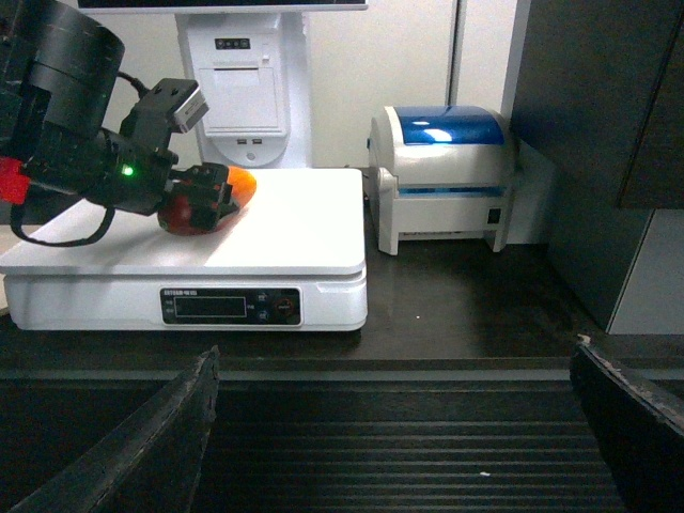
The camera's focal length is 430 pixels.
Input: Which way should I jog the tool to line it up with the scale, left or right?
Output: left
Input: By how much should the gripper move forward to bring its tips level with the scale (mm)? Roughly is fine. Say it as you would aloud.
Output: two hundred fifty-seven millimetres
